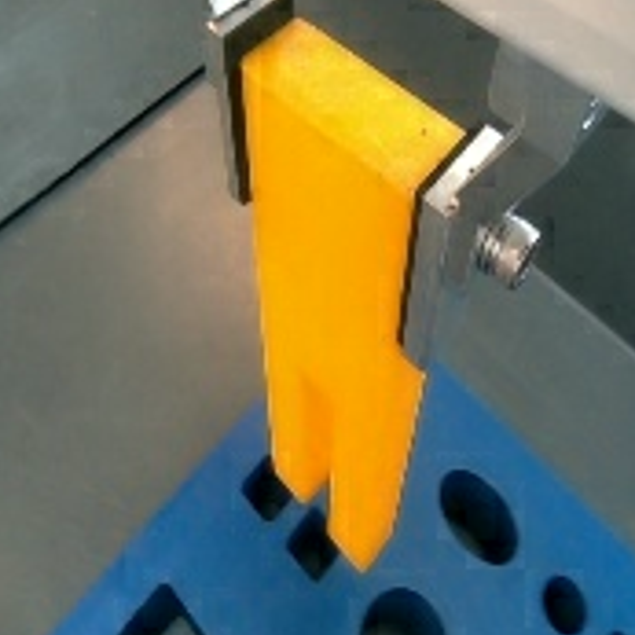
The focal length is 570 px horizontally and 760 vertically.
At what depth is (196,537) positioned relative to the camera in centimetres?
27.9

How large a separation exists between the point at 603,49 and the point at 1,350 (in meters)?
0.395

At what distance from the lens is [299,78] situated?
4.92 inches

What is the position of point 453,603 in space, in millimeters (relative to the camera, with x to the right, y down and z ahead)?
(66, 104, 271)

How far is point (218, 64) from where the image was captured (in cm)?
12.9

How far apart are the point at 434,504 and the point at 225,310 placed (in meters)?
0.183

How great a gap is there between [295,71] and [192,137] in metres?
0.374

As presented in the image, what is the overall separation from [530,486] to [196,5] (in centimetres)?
40.8

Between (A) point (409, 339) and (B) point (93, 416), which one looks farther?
(B) point (93, 416)

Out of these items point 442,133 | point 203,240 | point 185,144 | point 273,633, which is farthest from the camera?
point 185,144

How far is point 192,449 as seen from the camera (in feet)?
1.161

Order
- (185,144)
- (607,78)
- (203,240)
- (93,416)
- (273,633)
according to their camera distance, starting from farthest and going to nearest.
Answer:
(185,144) → (203,240) → (93,416) → (273,633) → (607,78)

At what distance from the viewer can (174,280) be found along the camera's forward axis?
41.2cm

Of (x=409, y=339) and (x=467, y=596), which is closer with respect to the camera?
(x=409, y=339)

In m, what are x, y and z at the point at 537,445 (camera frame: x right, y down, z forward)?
(0.142, 0.063, 0.368)

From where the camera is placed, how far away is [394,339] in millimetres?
134

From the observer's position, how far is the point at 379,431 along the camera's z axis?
0.525 feet

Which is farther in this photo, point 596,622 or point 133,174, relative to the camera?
point 133,174

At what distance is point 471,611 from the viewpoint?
27.0 cm

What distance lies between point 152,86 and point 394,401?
0.406 m

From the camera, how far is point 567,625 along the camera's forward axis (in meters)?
0.290

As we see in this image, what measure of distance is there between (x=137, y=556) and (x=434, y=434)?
0.162 m

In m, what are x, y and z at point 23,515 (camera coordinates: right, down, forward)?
(-0.173, 0.088, 0.328)
